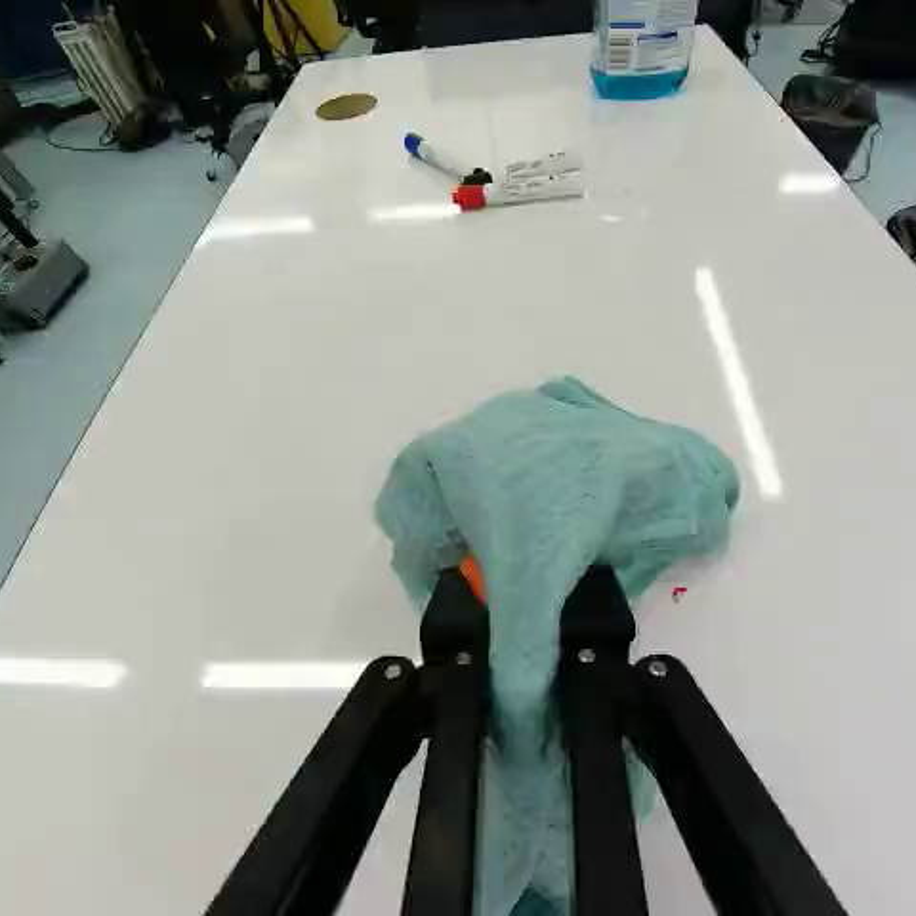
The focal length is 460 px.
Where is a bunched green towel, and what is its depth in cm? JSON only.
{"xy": [552, 485], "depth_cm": 15.9}
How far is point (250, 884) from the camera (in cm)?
7.8
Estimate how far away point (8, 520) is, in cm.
117.9
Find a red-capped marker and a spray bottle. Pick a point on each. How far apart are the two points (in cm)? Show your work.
Red-capped marker: pixel (521, 191), depth ~ 41.2 cm
Spray bottle: pixel (644, 48), depth ~ 48.6 cm
Offset across the image ~ 24.6 cm
Depth offset = 48.6 - 41.2 = 7.4 cm
Distance = sqrt(offset across the image**2 + depth offset**2) = sqrt(24.6**2 + 7.4**2) = 25.7 cm
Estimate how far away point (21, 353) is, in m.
1.561
